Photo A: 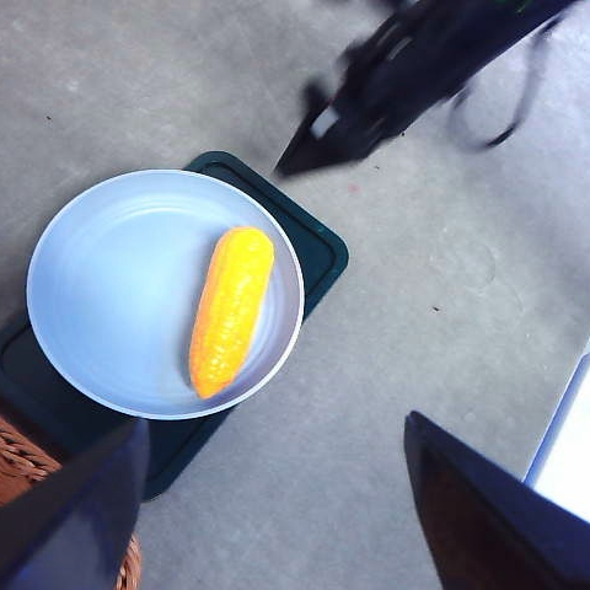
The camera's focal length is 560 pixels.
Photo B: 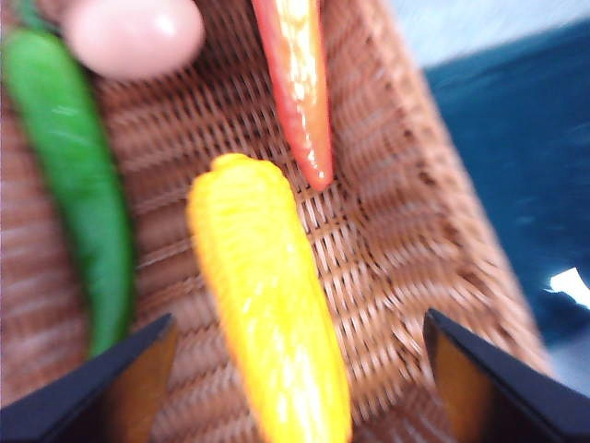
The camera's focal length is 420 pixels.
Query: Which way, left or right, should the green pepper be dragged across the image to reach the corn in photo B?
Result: right
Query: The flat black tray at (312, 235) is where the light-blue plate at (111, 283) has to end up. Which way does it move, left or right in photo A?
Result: right
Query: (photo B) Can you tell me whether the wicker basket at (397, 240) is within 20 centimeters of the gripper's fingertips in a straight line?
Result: yes
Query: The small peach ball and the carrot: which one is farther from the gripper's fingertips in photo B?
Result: the small peach ball
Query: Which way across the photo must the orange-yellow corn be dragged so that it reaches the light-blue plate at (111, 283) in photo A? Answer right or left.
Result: left
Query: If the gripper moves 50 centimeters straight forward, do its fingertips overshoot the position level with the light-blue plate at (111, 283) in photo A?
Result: yes
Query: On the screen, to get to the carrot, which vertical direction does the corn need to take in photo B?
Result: up
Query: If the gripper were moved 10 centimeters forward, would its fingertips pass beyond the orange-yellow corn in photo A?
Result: no
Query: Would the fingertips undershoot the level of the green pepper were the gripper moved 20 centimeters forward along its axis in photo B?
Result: no
